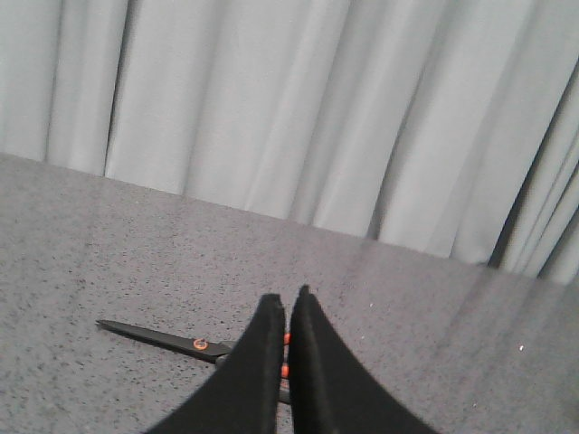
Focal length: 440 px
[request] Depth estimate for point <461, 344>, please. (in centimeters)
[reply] 49.6 cm
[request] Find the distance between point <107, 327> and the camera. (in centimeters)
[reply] 34.4 cm
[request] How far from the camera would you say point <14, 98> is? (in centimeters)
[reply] 53.7 cm
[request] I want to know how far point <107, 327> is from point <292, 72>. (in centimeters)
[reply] 37.5 cm
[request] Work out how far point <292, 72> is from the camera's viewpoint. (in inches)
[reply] 22.6 in
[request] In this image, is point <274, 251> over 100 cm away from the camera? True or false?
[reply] False
